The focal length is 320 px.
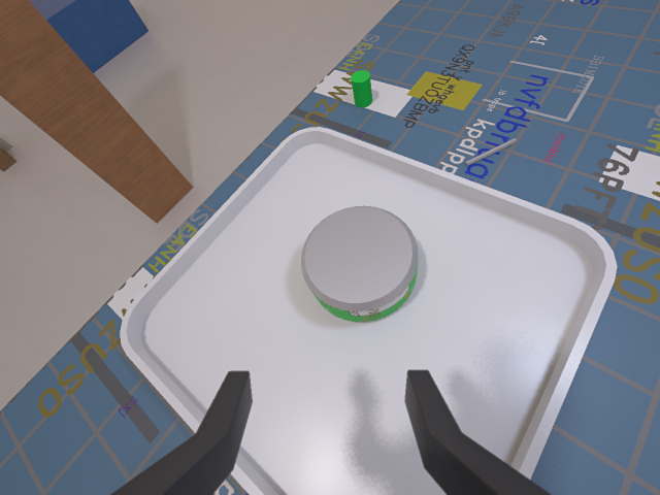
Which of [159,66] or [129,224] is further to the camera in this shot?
[159,66]

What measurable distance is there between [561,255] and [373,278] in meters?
0.141

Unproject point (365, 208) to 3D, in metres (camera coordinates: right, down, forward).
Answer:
(0.027, -0.030, 0.247)

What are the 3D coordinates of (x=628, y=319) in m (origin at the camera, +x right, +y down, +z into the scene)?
(0.194, 0.047, 0.211)

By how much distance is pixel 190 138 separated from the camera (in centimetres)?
188.2

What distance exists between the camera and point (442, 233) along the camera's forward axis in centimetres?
26.3

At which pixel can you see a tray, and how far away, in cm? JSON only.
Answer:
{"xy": [344, 378], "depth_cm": 22.5}

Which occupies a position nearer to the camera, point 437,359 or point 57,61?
point 437,359

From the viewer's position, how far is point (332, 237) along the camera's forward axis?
9.47 inches

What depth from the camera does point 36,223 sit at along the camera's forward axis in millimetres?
1795

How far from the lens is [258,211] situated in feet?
1.027

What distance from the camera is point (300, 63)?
2024mm

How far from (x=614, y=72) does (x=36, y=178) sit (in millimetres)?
2693

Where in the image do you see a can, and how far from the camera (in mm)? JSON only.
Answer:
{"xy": [361, 263], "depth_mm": 226}

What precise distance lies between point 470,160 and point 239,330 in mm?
248

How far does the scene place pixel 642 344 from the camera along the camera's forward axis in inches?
7.96

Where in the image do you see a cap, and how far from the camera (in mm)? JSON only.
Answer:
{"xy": [362, 89], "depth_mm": 339}

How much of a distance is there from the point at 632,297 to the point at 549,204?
8.5 centimetres

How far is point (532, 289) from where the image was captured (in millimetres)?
228

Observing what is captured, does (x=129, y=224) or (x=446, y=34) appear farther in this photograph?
(x=129, y=224)
